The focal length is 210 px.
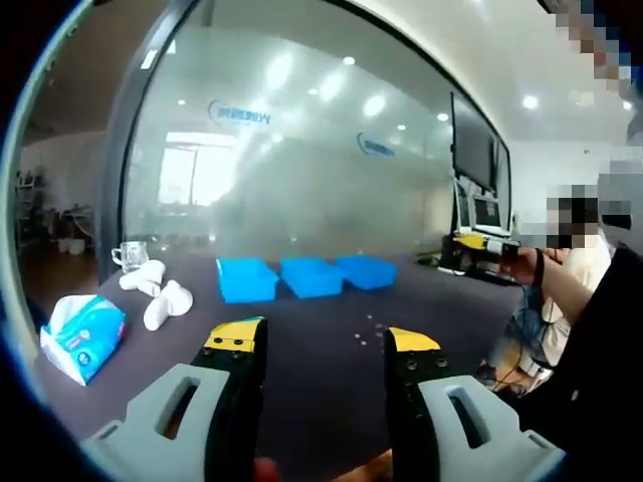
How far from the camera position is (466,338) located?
29.2cm

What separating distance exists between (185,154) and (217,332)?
71.9 cm

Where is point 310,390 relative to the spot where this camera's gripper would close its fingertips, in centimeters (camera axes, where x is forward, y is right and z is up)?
(7.4, -1.7, -13.1)

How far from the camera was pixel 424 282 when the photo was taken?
628mm

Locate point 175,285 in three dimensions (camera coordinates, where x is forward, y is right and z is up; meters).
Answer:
(0.301, -0.271, -0.092)

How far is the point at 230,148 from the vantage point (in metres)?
0.64

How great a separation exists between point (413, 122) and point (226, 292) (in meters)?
1.27

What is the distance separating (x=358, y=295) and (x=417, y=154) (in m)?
0.98

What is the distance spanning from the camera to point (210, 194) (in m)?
0.64

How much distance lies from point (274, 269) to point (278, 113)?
0.57 meters

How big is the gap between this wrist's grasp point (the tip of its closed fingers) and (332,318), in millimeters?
289

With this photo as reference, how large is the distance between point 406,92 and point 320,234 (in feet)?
3.32

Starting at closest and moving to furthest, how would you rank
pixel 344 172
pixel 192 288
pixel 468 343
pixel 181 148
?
pixel 468 343 < pixel 192 288 < pixel 181 148 < pixel 344 172

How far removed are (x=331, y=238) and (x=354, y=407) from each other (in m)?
0.74

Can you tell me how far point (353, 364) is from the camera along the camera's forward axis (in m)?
0.25

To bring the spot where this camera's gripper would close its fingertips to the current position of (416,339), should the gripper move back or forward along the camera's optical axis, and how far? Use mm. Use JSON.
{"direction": "back", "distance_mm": 37}

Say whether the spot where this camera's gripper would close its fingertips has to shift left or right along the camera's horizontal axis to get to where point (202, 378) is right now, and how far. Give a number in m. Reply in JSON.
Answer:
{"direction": "left", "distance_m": 0.041}

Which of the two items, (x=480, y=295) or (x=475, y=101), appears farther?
(x=475, y=101)

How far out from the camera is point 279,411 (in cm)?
15.9

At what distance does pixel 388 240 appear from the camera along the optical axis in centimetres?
107.1

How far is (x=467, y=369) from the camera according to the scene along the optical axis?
21.2 centimetres

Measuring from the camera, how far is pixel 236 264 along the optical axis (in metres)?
0.52

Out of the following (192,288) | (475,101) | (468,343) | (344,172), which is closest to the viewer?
(468,343)

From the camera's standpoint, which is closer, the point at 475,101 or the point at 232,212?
the point at 232,212

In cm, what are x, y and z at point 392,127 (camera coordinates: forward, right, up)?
(99.5, 34.4, 56.7)

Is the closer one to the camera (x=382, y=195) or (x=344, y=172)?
(x=344, y=172)

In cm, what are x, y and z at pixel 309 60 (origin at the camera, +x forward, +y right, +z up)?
(71.7, -7.8, 77.1)
